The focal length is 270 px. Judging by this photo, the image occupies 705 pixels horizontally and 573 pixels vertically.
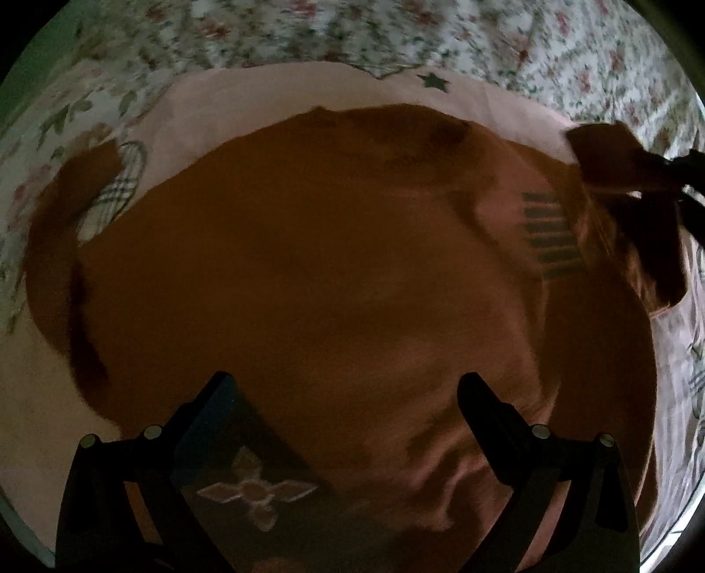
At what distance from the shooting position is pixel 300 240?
0.165 m

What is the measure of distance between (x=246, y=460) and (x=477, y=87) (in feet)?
1.464

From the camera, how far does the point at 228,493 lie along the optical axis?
11.5 cm

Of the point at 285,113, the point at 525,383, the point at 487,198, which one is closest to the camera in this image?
the point at 525,383

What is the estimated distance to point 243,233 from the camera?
167 millimetres

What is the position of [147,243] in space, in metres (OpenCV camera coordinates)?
(-0.157, -0.041, 0.169)

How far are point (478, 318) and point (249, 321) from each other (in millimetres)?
134

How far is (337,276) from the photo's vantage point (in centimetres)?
15.8

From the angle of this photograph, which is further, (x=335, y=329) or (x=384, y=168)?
(x=384, y=168)

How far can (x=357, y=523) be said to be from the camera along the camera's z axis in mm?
112

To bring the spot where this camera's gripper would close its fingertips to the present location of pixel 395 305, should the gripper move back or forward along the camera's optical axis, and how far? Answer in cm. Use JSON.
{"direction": "forward", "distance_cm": 2.4}

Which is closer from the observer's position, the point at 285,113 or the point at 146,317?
the point at 146,317

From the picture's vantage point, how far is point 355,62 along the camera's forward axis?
0.250 m

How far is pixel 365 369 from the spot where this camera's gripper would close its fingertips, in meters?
0.017

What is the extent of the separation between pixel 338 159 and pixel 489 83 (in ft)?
0.949

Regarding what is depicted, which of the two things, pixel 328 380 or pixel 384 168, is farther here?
pixel 384 168

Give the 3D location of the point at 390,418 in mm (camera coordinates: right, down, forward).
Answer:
(23, 66, 134)

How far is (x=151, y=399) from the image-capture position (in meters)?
0.130

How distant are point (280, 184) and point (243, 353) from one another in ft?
0.386

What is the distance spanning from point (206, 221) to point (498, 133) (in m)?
0.309

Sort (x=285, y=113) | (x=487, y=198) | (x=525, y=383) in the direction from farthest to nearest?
(x=285, y=113) > (x=487, y=198) > (x=525, y=383)

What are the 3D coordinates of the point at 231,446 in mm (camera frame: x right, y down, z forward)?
(-66, 86, 127)

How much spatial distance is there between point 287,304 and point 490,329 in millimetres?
120

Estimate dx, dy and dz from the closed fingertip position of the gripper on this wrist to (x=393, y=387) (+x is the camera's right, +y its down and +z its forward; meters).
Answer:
(0.025, 0.015, 0.009)

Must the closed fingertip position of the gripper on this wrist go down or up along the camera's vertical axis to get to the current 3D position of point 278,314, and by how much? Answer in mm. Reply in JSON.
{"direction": "up", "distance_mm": 24}

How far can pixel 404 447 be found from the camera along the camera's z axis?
12.8 centimetres

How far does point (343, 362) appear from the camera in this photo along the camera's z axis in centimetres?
14.4
